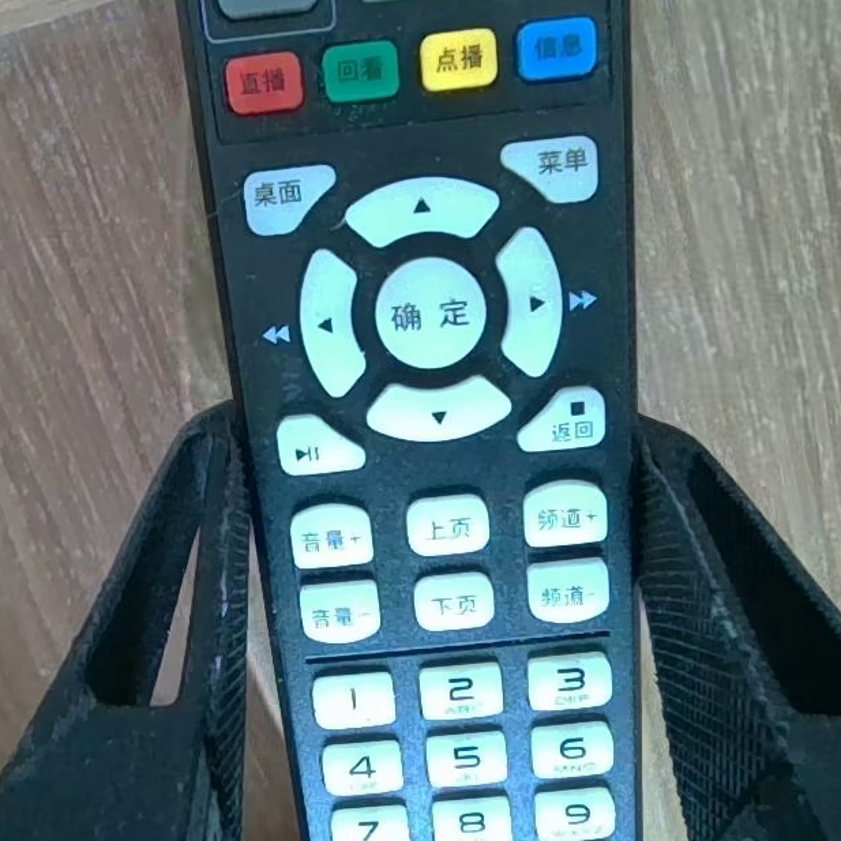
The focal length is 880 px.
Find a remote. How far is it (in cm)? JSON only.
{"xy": [413, 83], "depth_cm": 10.0}
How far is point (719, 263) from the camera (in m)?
0.152
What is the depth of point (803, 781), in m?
0.069
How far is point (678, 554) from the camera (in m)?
0.100
